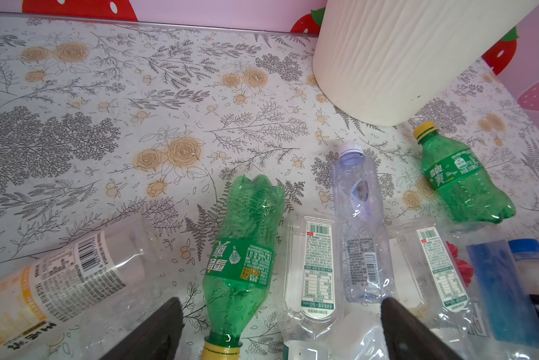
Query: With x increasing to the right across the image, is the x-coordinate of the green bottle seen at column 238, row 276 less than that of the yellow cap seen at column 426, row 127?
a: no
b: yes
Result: b
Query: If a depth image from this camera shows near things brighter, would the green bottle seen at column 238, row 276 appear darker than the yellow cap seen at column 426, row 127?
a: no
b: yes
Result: a
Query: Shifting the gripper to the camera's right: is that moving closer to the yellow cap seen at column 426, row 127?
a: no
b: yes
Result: b
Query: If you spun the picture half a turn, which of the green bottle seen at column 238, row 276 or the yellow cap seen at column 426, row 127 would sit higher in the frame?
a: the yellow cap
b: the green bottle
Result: b
